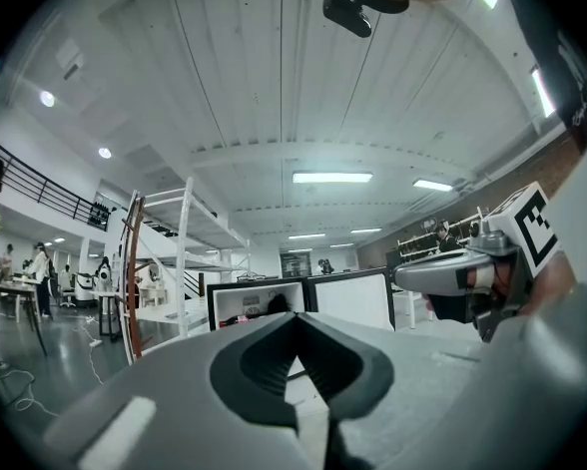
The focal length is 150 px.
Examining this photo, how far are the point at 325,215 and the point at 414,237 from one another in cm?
281.8

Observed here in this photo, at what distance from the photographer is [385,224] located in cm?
475.2

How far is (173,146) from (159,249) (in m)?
3.684

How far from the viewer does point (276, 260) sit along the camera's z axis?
502.5 cm

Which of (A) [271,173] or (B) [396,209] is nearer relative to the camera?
(A) [271,173]

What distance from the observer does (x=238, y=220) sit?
3941 mm

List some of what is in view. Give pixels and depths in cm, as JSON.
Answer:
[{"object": "fridge", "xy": [263, 305], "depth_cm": 75.1}]

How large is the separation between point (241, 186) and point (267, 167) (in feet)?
2.296

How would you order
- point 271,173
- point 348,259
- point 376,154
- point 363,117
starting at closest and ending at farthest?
1. point 363,117
2. point 376,154
3. point 271,173
4. point 348,259

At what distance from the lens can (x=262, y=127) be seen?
1.528m

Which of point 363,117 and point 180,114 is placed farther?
point 363,117

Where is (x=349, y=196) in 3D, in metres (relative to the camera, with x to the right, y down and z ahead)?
(1.305, -0.905, 3.315)

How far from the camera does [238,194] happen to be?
2.883 m

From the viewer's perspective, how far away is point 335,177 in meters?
1.990

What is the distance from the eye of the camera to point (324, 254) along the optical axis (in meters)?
5.133

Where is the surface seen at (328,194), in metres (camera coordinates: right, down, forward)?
(0.774, -0.897, 3.184)

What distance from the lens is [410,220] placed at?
4.210 metres

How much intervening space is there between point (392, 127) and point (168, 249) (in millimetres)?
5878
